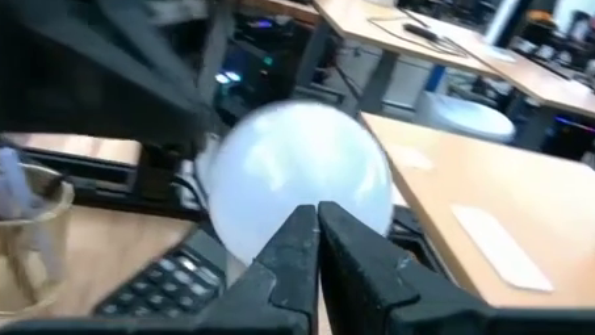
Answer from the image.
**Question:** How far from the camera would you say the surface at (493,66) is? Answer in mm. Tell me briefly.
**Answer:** Maybe 2257 mm.

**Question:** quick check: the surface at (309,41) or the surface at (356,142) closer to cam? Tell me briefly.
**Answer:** Going with the surface at (356,142).

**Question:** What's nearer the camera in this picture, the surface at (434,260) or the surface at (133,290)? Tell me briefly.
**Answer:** The surface at (133,290), it seems.

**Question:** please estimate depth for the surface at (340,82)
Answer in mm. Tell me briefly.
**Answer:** 3499 mm or so.

